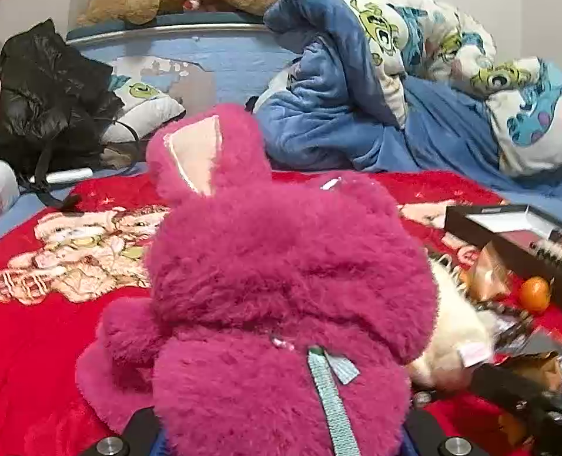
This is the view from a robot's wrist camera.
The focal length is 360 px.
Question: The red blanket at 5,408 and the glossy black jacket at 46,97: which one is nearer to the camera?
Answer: It's the red blanket.

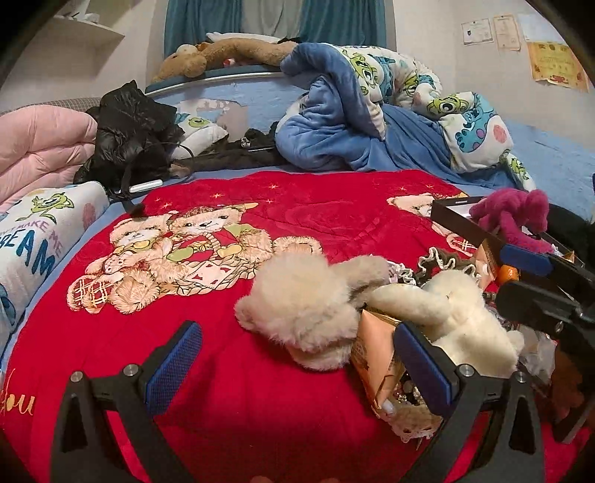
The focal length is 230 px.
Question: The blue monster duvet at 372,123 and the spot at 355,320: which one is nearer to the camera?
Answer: It's the spot at 355,320.

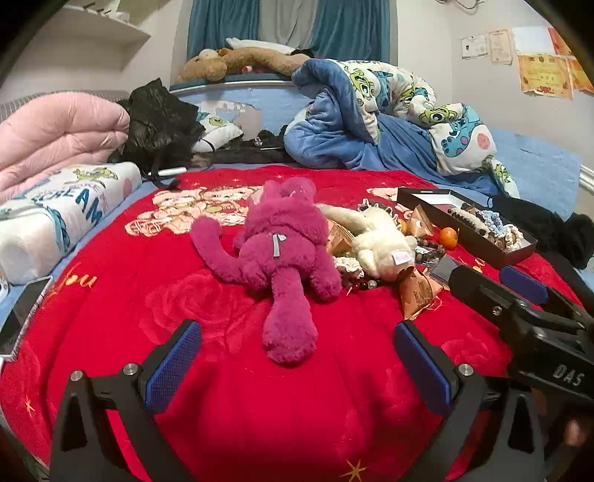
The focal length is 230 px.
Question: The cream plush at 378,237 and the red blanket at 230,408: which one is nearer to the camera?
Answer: It's the red blanket.

